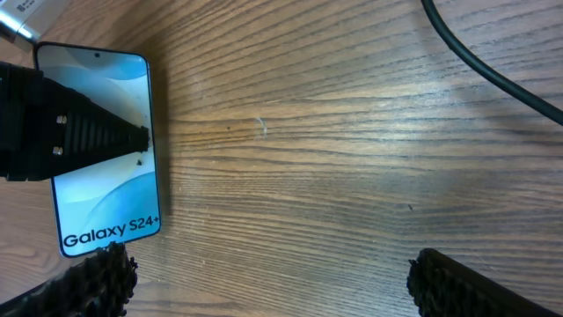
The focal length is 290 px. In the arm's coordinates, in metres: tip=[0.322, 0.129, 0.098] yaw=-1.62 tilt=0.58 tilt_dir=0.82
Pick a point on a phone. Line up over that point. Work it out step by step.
Phone: pixel (106, 203)
Spot straight below the gripper: (352, 200)
Gap right in the picture ≈ -0.186 m
Gap up in the picture ≈ -0.012 m
Picture right, in the arm's axes = (cos(yaw), sin(yaw)) = (cos(-1.62), sin(-1.62)) = (-0.049, -0.999)
Picture up, in the arm's axes = (-sin(yaw), cos(yaw)) = (0.999, -0.049)
Move = gap right * picture right + gap up * picture up = -0.186 * (-0.049, -0.999) + (-0.012) * (0.999, -0.049) = (-0.003, 0.186) m
New position = tip + move = (0.322, 0.129) + (-0.003, 0.186) = (0.319, 0.315) m
Length of the move = sqrt((-0.003)^2 + 0.186^2) = 0.186 m
Lined up before the move (within 0.02 m)? 0.186 >= 0.02, so no
